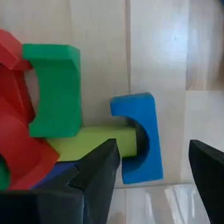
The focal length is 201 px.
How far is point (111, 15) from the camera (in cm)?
14.7
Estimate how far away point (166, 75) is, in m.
0.158
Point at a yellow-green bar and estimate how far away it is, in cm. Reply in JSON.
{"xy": [91, 142], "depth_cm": 15.4}
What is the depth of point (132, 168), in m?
0.148
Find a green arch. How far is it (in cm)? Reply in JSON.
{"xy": [54, 90], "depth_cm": 13.8}
